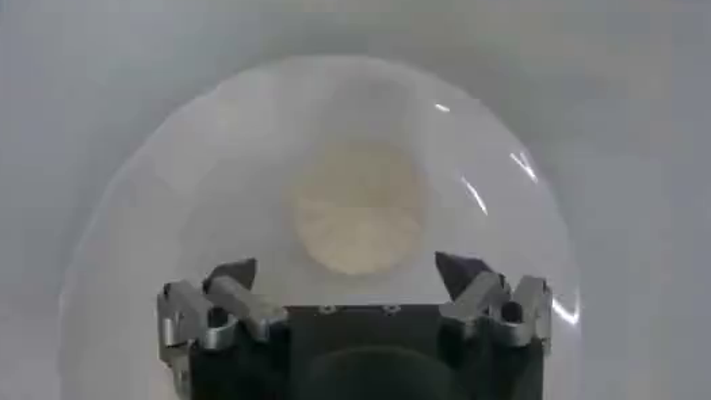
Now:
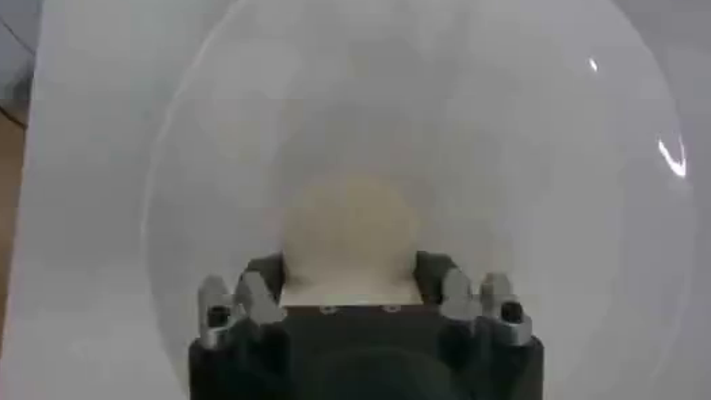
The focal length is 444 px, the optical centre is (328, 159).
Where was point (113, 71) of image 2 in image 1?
[38, 194]
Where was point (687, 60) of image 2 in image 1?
[573, 160]
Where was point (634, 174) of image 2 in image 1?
[522, 269]
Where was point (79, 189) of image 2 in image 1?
[2, 302]
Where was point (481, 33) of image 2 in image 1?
[376, 149]
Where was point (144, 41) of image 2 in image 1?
[68, 166]
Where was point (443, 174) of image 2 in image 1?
[343, 276]
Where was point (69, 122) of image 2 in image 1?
out of view
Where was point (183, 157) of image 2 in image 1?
[96, 275]
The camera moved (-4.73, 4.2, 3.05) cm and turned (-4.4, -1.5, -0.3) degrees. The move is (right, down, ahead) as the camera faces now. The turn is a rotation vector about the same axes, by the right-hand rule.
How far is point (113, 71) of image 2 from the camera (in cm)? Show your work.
In image 1: (38, 194)
Lens distortion: small
With the camera's turn undone = (38, 194) rotated by (4.4, 1.5, 0.3) degrees = (55, 158)
Parallax in y = 158 − 71 = 87 px
Pixels from centre = 158 − 159 = -1 px
Depth = (focal length × move down − pixels from centre × move ahead) / parallax = (444 × 4.2 − (-1) × 3.05) / 87 = (1864.8 − (-3.05)) / 87 = 1867.85 / 87 = 21.5 cm
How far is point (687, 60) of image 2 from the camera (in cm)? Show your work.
In image 1: (573, 160)
Lens distortion: small
With the camera's turn undone = (573, 160) rotated by (4.4, 1.5, 0.3) degrees = (589, 127)
Parallax in x = 589 − 687 = -98 px
Pixels from centre = 589 − 328 = 261 px
Depth = (focal length × move right − pixels from centre × move ahead) / parallax = (444 × (-4.73) − 261 × 3.05) / (-98) = (-2100.12 − 796.05) / (-98) = -2896.17 / (-98) = 29.6 cm
